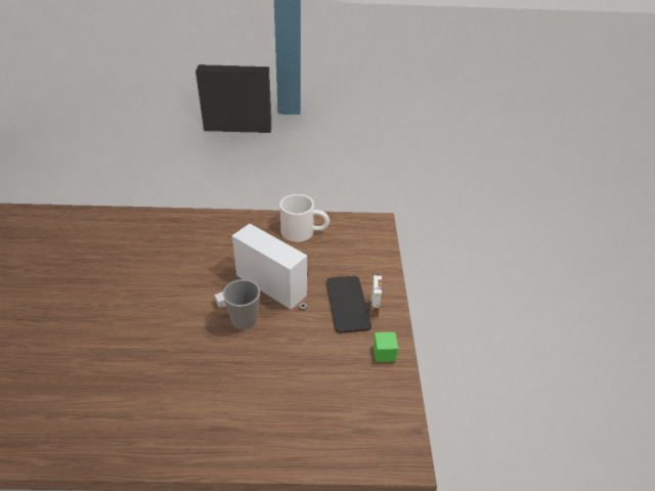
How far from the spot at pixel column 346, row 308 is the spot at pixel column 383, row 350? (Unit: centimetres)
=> 13.4 centimeters.
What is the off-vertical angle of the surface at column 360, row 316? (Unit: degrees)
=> 90°.
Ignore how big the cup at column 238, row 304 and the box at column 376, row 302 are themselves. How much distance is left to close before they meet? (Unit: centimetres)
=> 20.8 centimeters.
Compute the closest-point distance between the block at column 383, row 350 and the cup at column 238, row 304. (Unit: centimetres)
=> 21.7 centimeters.
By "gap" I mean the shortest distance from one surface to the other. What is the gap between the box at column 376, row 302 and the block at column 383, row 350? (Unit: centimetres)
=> 6.7 centimeters.
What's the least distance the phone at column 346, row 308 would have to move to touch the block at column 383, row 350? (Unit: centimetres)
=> 3.4 centimeters.
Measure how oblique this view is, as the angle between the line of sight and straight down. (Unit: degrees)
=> 49°.
